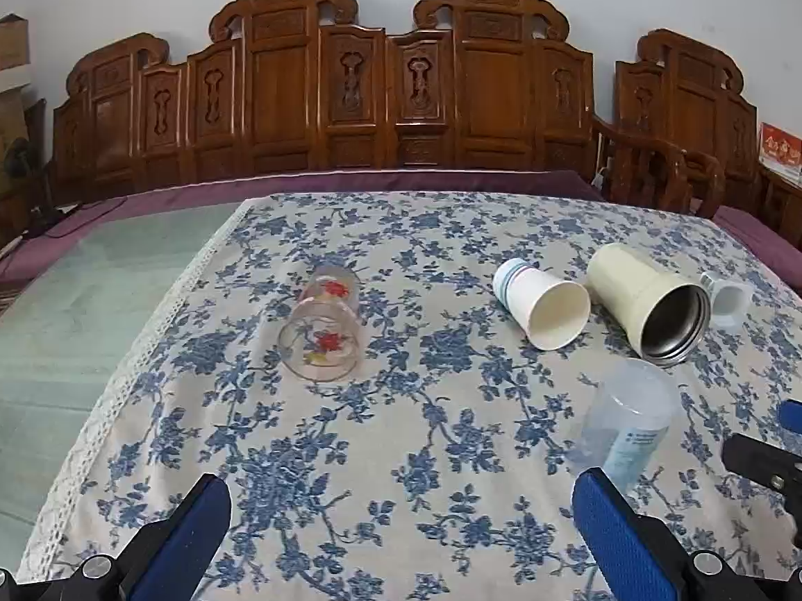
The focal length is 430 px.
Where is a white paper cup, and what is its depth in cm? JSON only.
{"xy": [548, 307], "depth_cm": 36.4}
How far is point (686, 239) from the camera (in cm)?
63.6
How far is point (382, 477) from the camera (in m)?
0.280
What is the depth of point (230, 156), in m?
1.265
